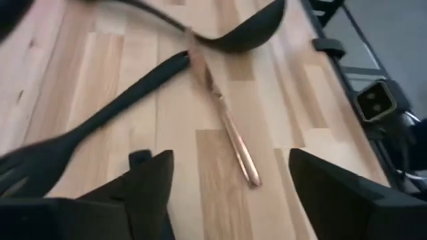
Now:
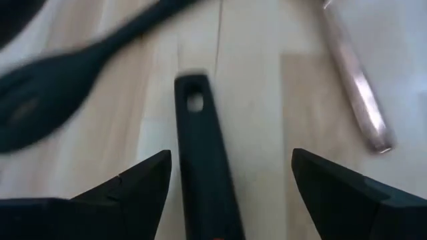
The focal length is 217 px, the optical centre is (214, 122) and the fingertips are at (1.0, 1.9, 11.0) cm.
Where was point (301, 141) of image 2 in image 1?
[210, 187]
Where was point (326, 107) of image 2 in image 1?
[224, 163]
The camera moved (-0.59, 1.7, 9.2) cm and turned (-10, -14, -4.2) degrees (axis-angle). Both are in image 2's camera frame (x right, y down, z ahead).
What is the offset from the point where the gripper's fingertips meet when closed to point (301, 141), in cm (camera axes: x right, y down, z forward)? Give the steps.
Match in image 1: (210, 187)
Lens distortion: small
With the camera's turn undone = (210, 187) rotated by (10, 14, 4.2) degrees = (260, 150)
Parallax in x = 260 - 301 = -41 px
Pixels from centre = 260 - 214 = 46 px
Depth = (focal length * move right - pixels from centre * move ahead) / parallax = (217 * (-0.59) - 46 * 9.2) / (-41) = (-128.03 - 423.2) / (-41) = -551.23 / (-41) = 13.4 cm
Right of the camera = (x - centre x) * depth / focal length = (301 - 214) * 13.4 / 217 = 5.4 cm
Down from the camera = (y - centre y) * depth / focal length = (141 - 122) * 13.4 / 217 = 1.2 cm
Offset = (right, down, depth) - fingertips = (5.4, 1.2, 13.4) - (1.0, 1.9, 11.0) = (4.4, -0.7, 2.4) cm
Between the fingers? no
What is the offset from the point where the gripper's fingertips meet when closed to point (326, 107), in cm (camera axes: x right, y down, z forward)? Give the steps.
Match in image 1: (224, 163)
Lens distortion: small
With the camera's turn undone = (224, 163) rotated by (10, 14, 4.2) degrees = (276, 128)
Parallax in x = 276 - 326 = -50 px
Pixels from centre = 276 - 214 = 62 px
Depth = (focal length * move right - pixels from centre * move ahead) / parallax = (217 * (-0.59) - 62 * 9.2) / (-50) = (-128.03 - 570.4) / (-50) = -698.43 / (-50) = 14.0 cm
Right of the camera = (x - centre x) * depth / focal length = (326 - 214) * 14.0 / 217 = 7.2 cm
Down from the camera = (y - centre y) * depth / focal length = (107 - 122) * 14.0 / 217 = -1.0 cm
Offset = (right, down, depth) - fingertips = (7.2, -1.0, 14.0) - (1.0, 1.9, 11.0) = (6.2, -2.9, 3.0) cm
Between the fingers? no
